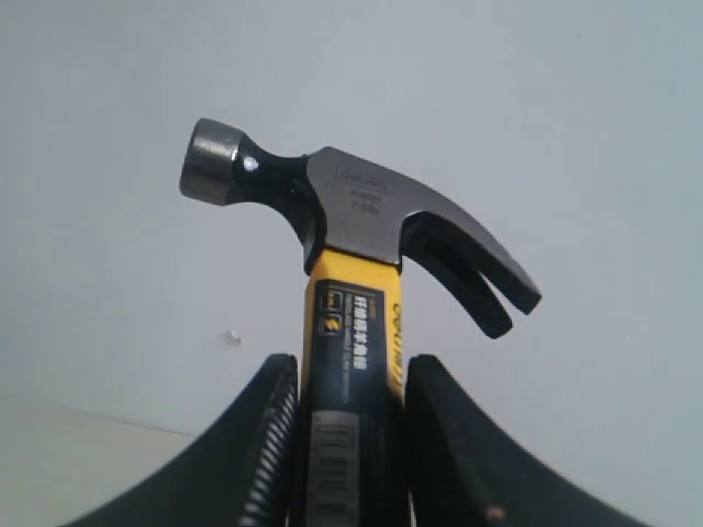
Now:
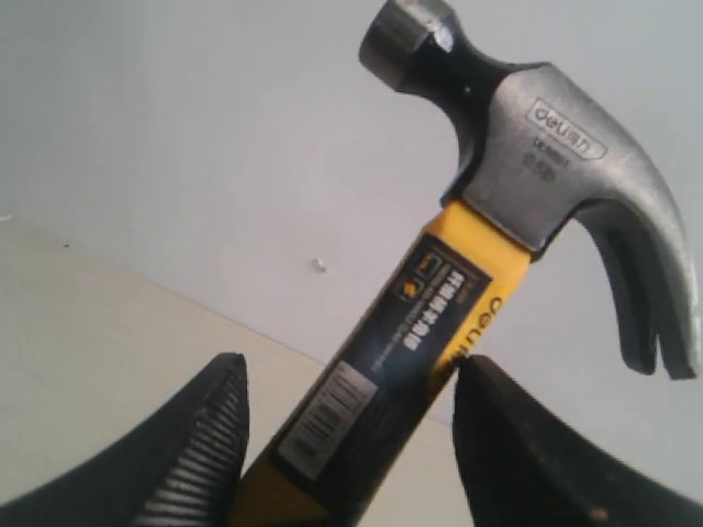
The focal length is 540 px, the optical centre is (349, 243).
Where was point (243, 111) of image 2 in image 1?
[107, 197]
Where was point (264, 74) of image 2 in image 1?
[122, 153]
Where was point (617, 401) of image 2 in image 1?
[563, 407]
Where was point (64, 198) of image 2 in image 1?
out of view
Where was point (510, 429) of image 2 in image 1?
on the gripper
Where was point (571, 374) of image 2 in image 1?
[510, 392]
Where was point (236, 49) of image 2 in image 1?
[87, 135]
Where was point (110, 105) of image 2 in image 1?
out of view
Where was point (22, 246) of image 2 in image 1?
out of view
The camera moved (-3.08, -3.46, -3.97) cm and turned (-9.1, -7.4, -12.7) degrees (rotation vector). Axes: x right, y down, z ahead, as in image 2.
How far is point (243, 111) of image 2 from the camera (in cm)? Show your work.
Same point in image 1: (107, 197)
Lens distortion: small
Corrected for the turn = (107, 197) rotated by (9.1, 7.4, 12.7) degrees = (205, 69)
Disparity in y = 69 - 111 = -42 px
Pixels from centre = 69 - 243 = -174 px
Depth = (focal length × move down - pixels from centre × move ahead) / disparity = (540 × (-3.46) - (-174) × (-3.97)) / (-42) = (-1868.4 - 690.78) / (-42) = -2559.18 / (-42) = 60.9 cm
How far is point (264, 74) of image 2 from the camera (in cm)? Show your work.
Same point in image 1: (122, 153)
Lens distortion: small
Corrected for the turn = (122, 153) rotated by (9.1, 7.4, 12.7) degrees = (226, 27)
Disparity in y = 27 - 74 = -47 px
Pixels from centre = 27 - 243 = -216 px
Depth = (focal length × move down - pixels from centre × move ahead) / disparity = (540 × (-3.46) - (-216) × (-3.97)) / (-47) = (-1868.4 - 857.52) / (-47) = -2725.92 / (-47) = 58.0 cm
